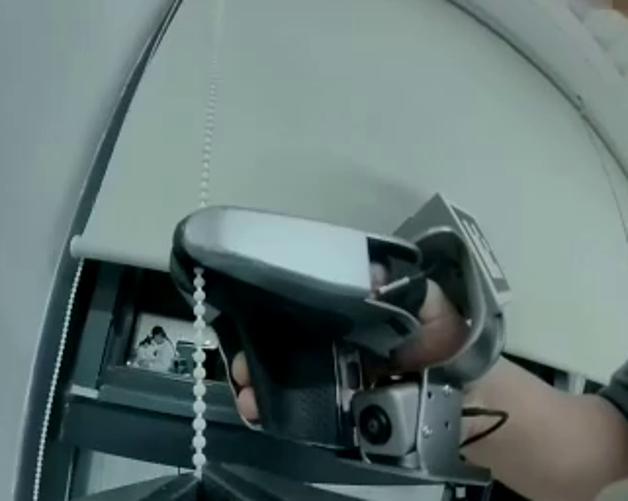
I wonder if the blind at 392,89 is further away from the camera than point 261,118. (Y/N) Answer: Y
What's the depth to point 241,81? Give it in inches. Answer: 15.9 inches
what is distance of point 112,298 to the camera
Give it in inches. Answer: 11.1 inches
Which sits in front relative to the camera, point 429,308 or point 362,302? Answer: point 362,302
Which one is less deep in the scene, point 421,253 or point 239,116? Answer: point 421,253
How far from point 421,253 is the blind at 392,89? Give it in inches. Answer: 18.8 inches
